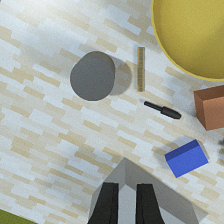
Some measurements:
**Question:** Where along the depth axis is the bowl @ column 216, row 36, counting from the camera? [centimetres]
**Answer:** 38.0

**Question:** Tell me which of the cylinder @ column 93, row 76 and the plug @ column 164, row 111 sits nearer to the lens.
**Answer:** cylinder

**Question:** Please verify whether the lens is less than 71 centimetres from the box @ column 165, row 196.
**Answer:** yes

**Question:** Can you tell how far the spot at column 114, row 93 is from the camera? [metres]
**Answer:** 0.417

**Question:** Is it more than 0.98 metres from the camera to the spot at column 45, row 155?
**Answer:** no

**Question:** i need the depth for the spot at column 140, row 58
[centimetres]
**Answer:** 39.0

